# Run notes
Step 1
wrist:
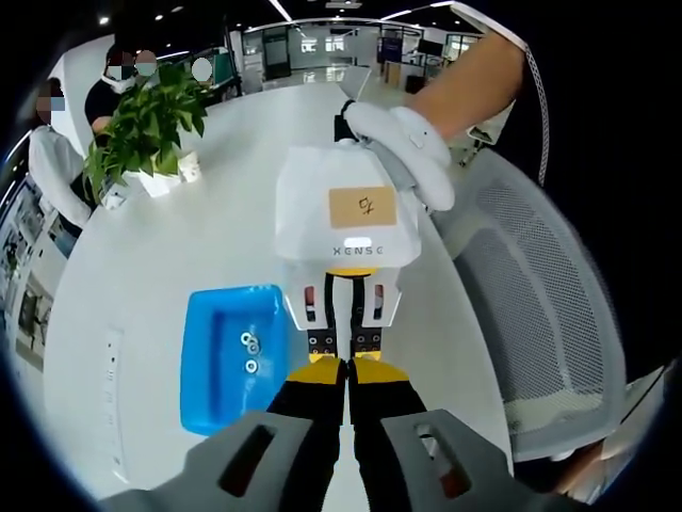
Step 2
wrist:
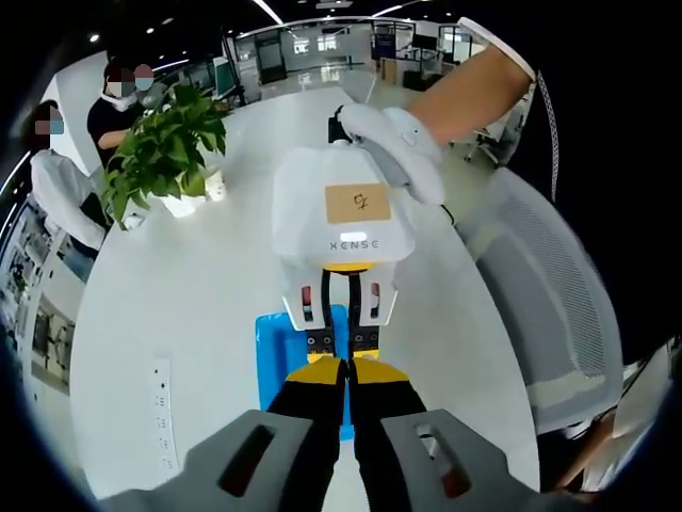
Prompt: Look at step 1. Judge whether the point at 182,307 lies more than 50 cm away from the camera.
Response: no

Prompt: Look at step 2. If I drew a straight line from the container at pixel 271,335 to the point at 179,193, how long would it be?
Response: It comes to 36.4 cm.

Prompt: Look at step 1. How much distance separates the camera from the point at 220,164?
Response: Roughly 50.9 cm.

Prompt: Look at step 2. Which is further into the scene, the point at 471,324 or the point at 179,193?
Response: My answer is the point at 179,193.

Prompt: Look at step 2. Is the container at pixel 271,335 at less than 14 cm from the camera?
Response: no

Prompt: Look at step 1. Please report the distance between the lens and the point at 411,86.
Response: It's about 356.1 cm away.

